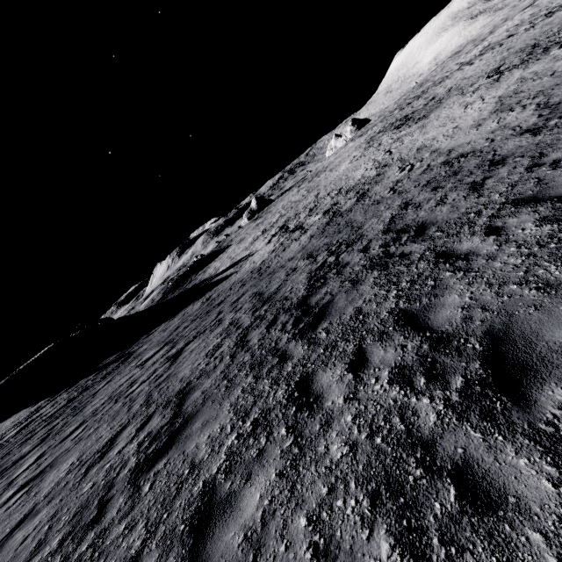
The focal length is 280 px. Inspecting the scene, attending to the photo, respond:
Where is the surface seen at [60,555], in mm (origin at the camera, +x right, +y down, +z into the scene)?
(-3512, 4364, 4469)

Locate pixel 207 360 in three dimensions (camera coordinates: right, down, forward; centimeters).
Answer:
(-227, 246, 869)

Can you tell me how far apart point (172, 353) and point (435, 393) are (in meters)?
10.9

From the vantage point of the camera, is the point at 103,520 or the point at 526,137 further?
the point at 526,137

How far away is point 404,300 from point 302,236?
1472 cm

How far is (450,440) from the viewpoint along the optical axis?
2.74 m

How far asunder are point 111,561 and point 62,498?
3.47 m

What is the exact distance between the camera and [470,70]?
34.7 m

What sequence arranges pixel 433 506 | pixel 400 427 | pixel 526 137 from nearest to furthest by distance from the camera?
1. pixel 433 506
2. pixel 400 427
3. pixel 526 137

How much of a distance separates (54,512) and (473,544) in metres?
7.63

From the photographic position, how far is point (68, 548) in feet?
14.8

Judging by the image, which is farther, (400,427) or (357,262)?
(357,262)

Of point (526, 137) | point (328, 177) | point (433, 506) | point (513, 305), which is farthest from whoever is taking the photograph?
point (328, 177)

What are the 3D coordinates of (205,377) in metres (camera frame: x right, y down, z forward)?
(-2.03, 2.60, 7.60)

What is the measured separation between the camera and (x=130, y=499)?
4.74 m

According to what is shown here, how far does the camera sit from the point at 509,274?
4.39 metres

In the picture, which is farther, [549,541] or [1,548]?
[1,548]

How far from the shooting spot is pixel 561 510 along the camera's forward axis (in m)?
1.94

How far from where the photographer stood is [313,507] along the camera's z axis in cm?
291

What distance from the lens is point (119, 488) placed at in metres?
5.19

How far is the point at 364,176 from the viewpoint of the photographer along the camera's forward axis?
24.3m

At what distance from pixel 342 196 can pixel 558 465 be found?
2310cm

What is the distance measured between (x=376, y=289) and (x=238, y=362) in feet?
12.8
